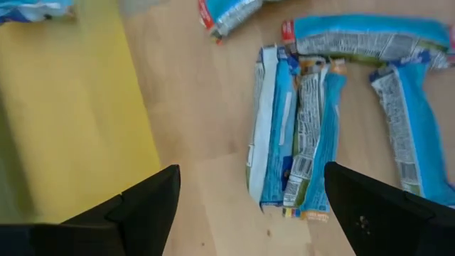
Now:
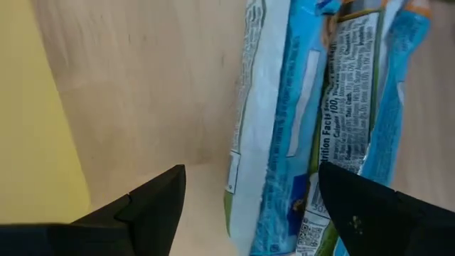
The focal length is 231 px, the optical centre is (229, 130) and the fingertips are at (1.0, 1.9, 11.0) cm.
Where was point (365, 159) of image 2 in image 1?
[317, 145]
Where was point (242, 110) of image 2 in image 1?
[254, 121]
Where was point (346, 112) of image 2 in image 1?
[309, 120]
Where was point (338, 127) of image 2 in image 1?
[306, 129]
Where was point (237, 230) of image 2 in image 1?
[253, 186]
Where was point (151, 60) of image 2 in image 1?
[201, 94]
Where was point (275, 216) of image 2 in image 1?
[274, 178]
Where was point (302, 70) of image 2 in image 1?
[283, 101]
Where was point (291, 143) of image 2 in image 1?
[280, 138]
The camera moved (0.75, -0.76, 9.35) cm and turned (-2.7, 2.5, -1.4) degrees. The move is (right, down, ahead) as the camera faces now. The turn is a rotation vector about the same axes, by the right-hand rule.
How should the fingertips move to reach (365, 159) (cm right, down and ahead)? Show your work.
Same point in image 1: (317, 145)
Lens distortion: small
Corrected for the turn = (317, 145) rotated by (2.7, -2.5, 1.4) degrees = (305, 136)
Shift in x = 305 - 365 = -60 px
Pixels from centre = 305 - 229 = 76 px
Depth = (focal length * move right - pixels from centre * move ahead) / shift = (231 * 0.75 - 76 * 9.35) / (-60) = (173.25 - 710.6) / (-60) = -537.35 / (-60) = 9.0 cm
Right of the camera = (x - centre x) * depth / focal length = (365 - 229) * 9.0 / 231 = 5.3 cm
Down from the camera = (y - centre y) * depth / focal length = (159 - 130) * 9.0 / 231 = 1.1 cm
Offset = (right, down, depth) - fingertips = (5.3, 1.1, 9.0) - (1.0, 1.9, 11.0) = (4.3, -0.8, -2.0) cm
If I closed now, would that point be between the fingertips? maybe
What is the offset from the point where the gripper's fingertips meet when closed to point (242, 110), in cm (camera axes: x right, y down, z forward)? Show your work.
Same point in image 1: (254, 121)
Lens distortion: small
Corrected for the turn = (254, 121) rotated by (2.7, -2.5, 1.4) degrees = (244, 111)
Shift in x = 244 - 242 = 2 px, too small to triangulate
Estimated depth ~ 10.2 cm
Right of the camera = (x - centre x) * depth / focal length = (242 - 229) * 10.2 / 231 = 0.6 cm
Down from the camera = (y - centre y) * depth / focal length = (110 - 130) * 10.2 / 231 = -0.9 cm
Offset = (right, down, depth) - fingertips = (0.6, -0.9, 10.2) - (1.0, 1.9, 11.0) = (-0.4, -2.8, -0.8) cm
If I closed now, would that point be between the fingertips? no
